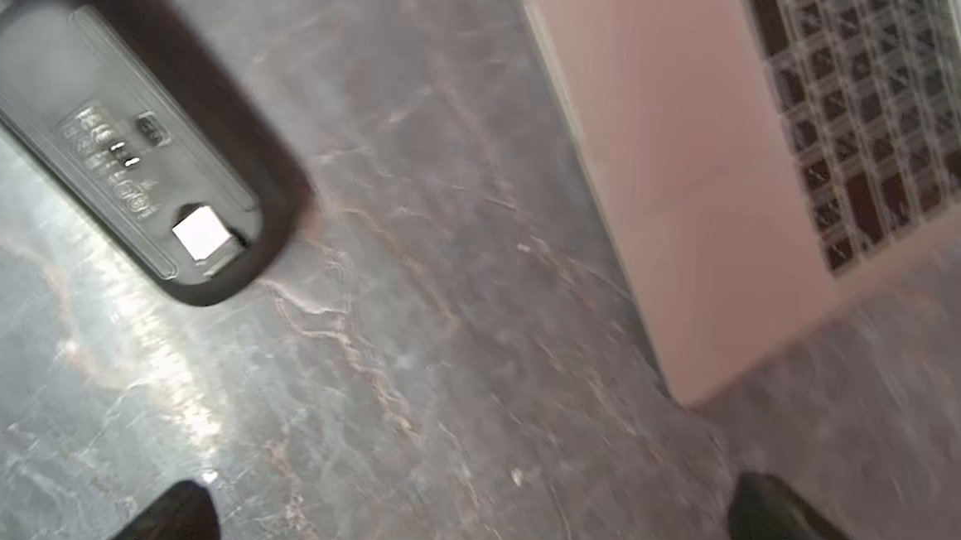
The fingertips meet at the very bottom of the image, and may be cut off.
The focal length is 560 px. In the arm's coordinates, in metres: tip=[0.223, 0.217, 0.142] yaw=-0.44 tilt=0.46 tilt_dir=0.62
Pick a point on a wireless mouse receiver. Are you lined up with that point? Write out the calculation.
Wireless mouse receiver: pixel (132, 134)
Spot straight below the gripper: (394, 305)
Gap right in the picture ≈ -0.084 m
Gap up in the picture ≈ 0.062 m
Picture right, in the arm's axes = (cos(yaw), sin(yaw)) = (cos(-0.44), sin(-0.44)) = (0.905, -0.426)
Picture up, in the arm's axes = (-sin(yaw), cos(yaw)) = (0.426, 0.905)
Move = gap right · picture right + gap up · picture up = -0.084 · (0.905, -0.426) + 0.062 · (0.426, 0.905) = (-0.050, 0.092) m
Goal = tip + move = (0.223, 0.217) + (-0.050, 0.092) = (0.173, 0.309) m
Distance to move = √((-0.050)² + 0.092²) = 0.105 m
Lined up (within 0.02 m)? 0.105 ≥ 0.02, so no
